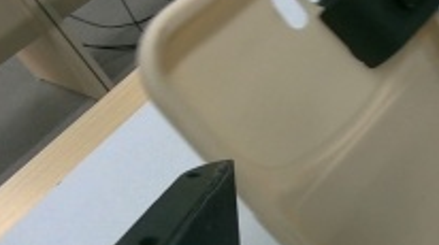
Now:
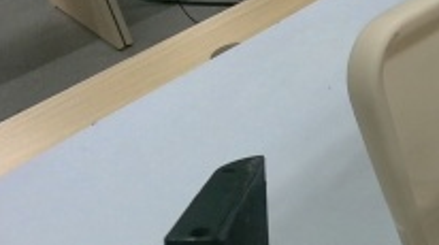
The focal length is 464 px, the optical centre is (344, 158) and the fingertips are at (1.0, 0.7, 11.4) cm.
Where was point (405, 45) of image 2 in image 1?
[199, 39]
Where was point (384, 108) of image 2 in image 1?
[186, 114]
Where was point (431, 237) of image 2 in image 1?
[306, 221]
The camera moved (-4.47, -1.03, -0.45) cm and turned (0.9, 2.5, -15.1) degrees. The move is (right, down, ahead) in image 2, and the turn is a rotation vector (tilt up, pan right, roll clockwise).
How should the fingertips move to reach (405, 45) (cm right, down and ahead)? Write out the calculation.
Same point in image 1: (199, 39)
Lens distortion: small
With the camera's turn undone = (199, 39) rotated by (-0.9, -2.5, 15.1) degrees = (213, 9)
Shift in x = 213 − 405 = -192 px
Pixels from centre = 213 − 344 = -131 px
Depth = (focal length × move right − pixels from centre × move ahead) ÷ shift = (464 × (-4.47) − (-131) × (-0.45)) ÷ (-192) = (-2074.08 − 58.95) ÷ (-192) = -2133.03 ÷ (-192) = 11.1 cm
Right of the camera = (x − centre x) × depth ÷ focal length = (405 − 344) × 11.1 ÷ 464 = 1.5 cm
Down from the camera = (y − centre y) × depth ÷ focal length = (45 − 158) × 11.1 ÷ 464 = -2.7 cm
From the fingertips = (right, down, depth) − fingertips = (1.5, -2.7, 11.1) − (1.0, 0.7, 11.4) = (0.5, -3.4, -0.3) cm
Would the fingertips close on that exact spot? no
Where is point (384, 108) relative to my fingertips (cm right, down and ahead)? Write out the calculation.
Same point in image 1: (186, 114)
Lens distortion: small
With the camera's turn undone = (186, 114) rotated by (-0.9, -2.5, 15.1) degrees = (180, 78)
Shift in x = 180 − 384 = -204 px
Pixels from centre = 180 − 344 = -164 px
Depth = (focal length × move right − pixels from centre × move ahead) ÷ shift = (464 × (-4.47) − (-164) × (-0.45)) ÷ (-204) = (-2074.08 − 73.8) ÷ (-204) = -2147.88 ÷ (-204) = 10.5 cm
Right of the camera = (x − centre x) × depth ÷ focal length = (384 − 344) × 10.5 ÷ 464 = 0.9 cm
Down from the camera = (y − centre y) × depth ÷ focal length = (108 − 158) × 10.5 ÷ 464 = -1.1 cm
From the fingertips = (right, down, depth) − fingertips = (0.9, -1.1, 10.5) − (1.0, 0.7, 11.4) = (-0.1, -1.8, -0.9) cm
Would the fingertips close on that exact spot? no
